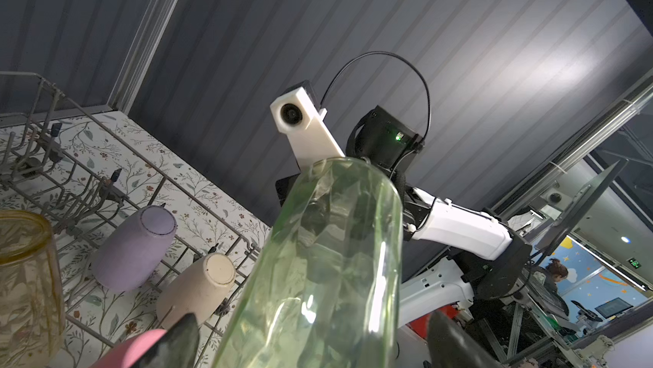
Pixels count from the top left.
need width of the lavender tumbler at [125, 261]
A rough figure will do. Tell me briefly.
Something like 7 cm.
Let me know the depth of the lavender tumbler at [125, 261]. A rough figure will do. Tell me briefly.
That's 34 cm.
What depth does the camera see the beige cup at [196, 291] at? A rough figure will do. Tell me briefly.
The depth is 35 cm.
